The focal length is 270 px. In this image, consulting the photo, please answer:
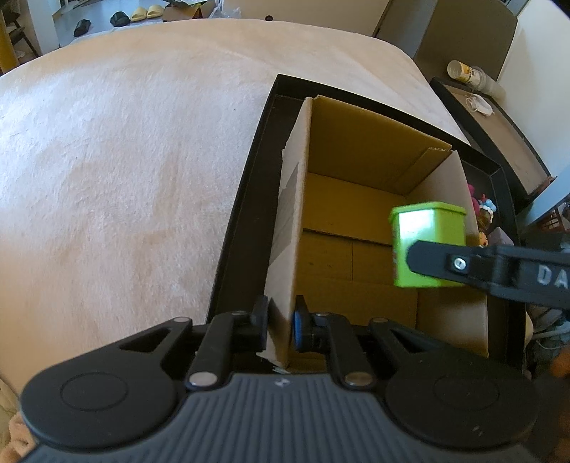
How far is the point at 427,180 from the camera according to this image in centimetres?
21.9

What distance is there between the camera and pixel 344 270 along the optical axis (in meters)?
0.211

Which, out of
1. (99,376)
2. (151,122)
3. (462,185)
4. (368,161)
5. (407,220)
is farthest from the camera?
(151,122)

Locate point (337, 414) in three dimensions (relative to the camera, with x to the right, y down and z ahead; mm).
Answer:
(12, 37, 46)

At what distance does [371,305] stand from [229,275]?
116 millimetres

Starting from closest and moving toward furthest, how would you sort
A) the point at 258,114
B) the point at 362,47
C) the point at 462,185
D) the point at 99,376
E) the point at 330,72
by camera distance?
the point at 99,376 < the point at 462,185 < the point at 258,114 < the point at 330,72 < the point at 362,47

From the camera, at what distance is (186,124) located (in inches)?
10.09

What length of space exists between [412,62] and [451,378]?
1.963ft

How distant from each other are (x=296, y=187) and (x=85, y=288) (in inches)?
7.27

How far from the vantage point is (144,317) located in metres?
0.174

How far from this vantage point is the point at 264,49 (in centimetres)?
34.5

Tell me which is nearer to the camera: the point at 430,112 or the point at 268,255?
the point at 268,255

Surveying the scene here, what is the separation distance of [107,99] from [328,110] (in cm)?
28.5

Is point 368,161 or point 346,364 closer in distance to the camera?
point 346,364

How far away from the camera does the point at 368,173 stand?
0.762 feet

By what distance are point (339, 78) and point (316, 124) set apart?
22.5cm

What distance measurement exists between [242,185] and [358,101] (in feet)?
0.646

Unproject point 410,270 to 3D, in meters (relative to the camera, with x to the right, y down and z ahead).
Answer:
(0.067, 0.017, 0.126)

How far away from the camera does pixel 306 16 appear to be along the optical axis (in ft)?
3.321

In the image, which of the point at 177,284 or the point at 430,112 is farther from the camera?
the point at 430,112

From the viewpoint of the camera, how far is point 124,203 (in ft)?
0.678

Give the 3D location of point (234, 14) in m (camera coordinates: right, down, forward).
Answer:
(-0.221, -1.047, 0.896)

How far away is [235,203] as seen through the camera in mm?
198
